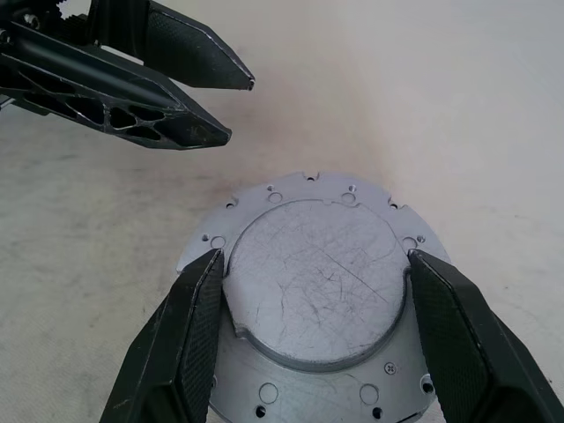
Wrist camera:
Query: Compute the norm of the vector from the spot at pixel (163, 216) to the lid at pixel (313, 282). (Unit: millimeters)
Result: 91 mm
Query: Say the depth of the spot at pixel (190, 41). (Unit: millimeters)
Result: 144 mm
Query: What is the distance between the spot at pixel (108, 314) and the spot at pixel (155, 25), measured point to point, in millimeters?
Result: 118 mm
Query: Say which is nearer to the lens: the spot at pixel (107, 225) or the spot at pixel (52, 91).
Result: the spot at pixel (52, 91)
Query: depth of the spot at pixel (155, 25)
(Unit: millimeters)
Result: 142 mm
Query: So which is further, the spot at pixel (301, 148) or the lid at pixel (313, 282)?
Result: the spot at pixel (301, 148)
